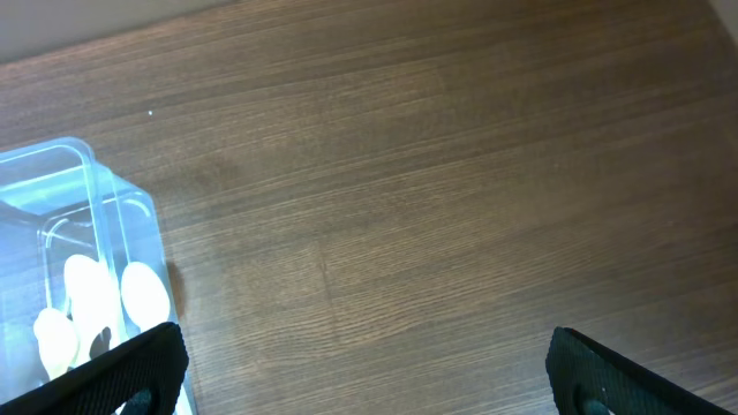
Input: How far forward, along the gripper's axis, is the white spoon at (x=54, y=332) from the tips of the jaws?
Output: 0.167 metres
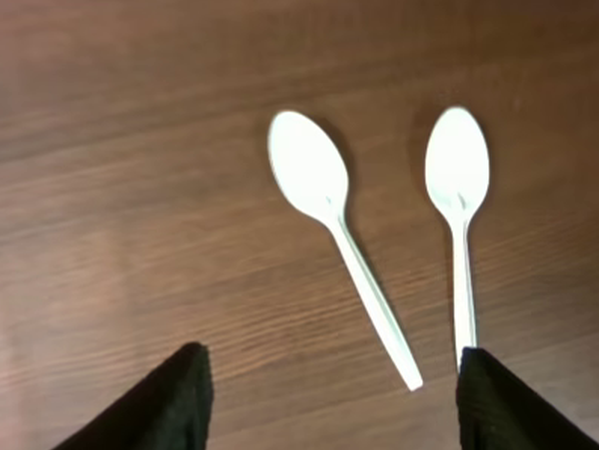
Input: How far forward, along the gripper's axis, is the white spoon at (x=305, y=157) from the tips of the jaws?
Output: 0.182 metres
